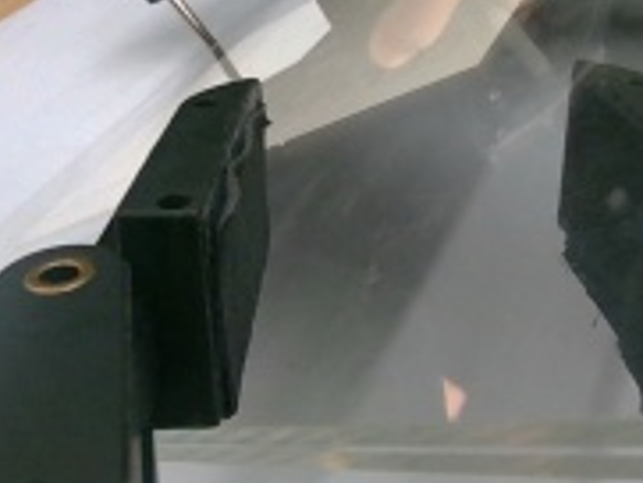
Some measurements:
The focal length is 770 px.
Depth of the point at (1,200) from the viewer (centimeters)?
32.7 cm
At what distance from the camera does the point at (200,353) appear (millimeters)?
85 mm
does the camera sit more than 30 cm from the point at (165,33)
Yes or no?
yes
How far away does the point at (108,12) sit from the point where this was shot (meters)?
0.452 m
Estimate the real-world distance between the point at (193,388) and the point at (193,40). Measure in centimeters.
34.7 cm
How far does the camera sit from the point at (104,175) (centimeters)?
32.7 cm
